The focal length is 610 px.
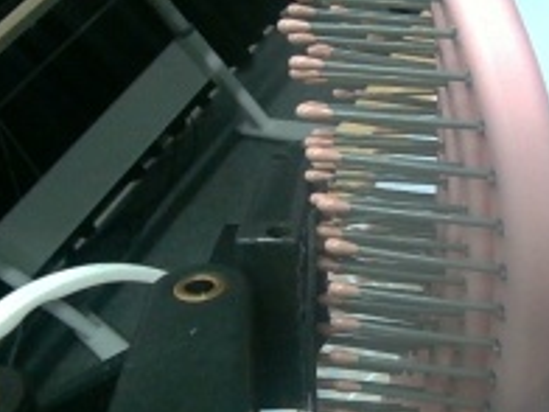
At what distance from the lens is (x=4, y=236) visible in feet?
5.166

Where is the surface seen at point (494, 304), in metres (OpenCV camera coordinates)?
(0.028, 0.012, 0.075)

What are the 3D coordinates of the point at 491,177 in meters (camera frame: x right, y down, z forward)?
(0.027, -0.003, 0.074)

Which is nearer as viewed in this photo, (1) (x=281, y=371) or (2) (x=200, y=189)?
(1) (x=281, y=371)

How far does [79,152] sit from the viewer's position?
1.669 meters

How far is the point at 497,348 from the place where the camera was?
7.5cm

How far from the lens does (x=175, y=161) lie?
7.208 feet

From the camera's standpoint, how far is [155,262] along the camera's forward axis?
1830mm

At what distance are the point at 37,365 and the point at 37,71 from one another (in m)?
0.829

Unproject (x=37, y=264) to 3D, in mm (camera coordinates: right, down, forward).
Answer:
(-595, 147, 1632)

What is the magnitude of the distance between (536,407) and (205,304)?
0.043 m

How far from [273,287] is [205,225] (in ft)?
5.648

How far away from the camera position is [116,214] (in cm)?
218.5

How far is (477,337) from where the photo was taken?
7.8 cm

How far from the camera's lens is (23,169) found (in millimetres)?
1620

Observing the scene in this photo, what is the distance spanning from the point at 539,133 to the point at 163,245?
6.021 feet

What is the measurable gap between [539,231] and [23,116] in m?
1.682

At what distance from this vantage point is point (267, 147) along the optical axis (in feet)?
6.137
